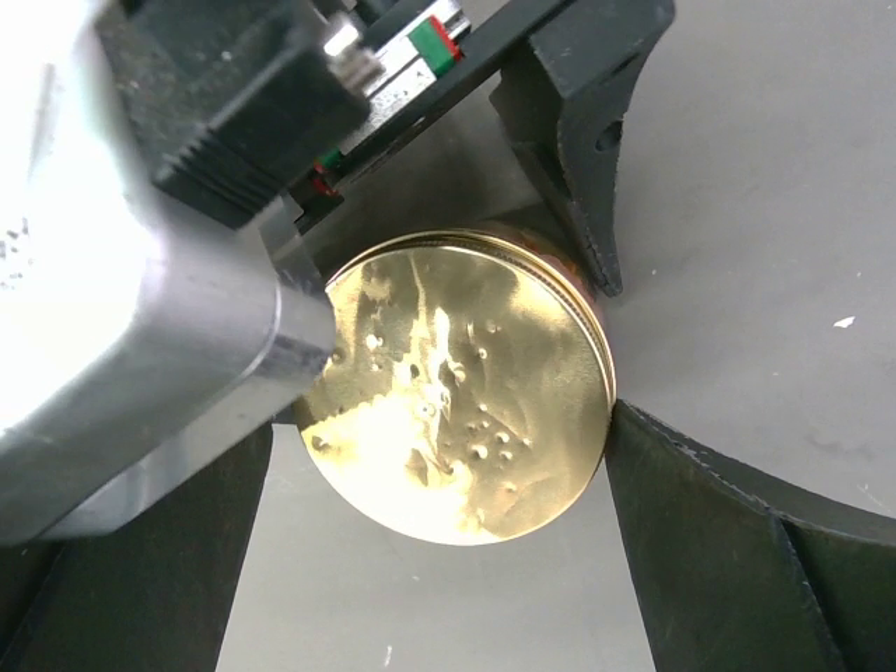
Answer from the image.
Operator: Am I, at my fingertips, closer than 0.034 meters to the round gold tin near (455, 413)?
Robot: Yes.
